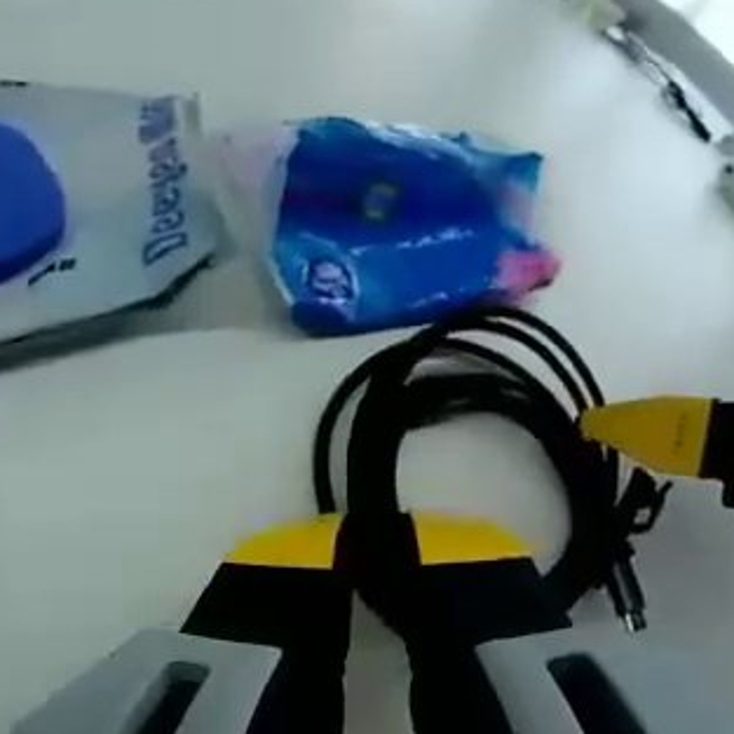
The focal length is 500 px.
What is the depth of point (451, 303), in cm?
18.8
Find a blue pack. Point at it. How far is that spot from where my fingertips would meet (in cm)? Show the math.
Where the fingertips would meet: pixel (348, 497), depth ≈ 12.4 cm
Blue pack: pixel (390, 223), depth ≈ 19.3 cm
Ahead = object depth − fingertip depth = 19.3 − 12.4 = 6.9 cm
Right of the fingertips ≈ 1.5 cm
Down from the fingertips ≈ -8.2 cm
Total distance = √(ahead² + right² + down²) = √(6.9² + 1.5² + (-8.2)²) = 10.8 cm
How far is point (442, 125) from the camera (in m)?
0.28
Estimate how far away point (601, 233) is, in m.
0.28
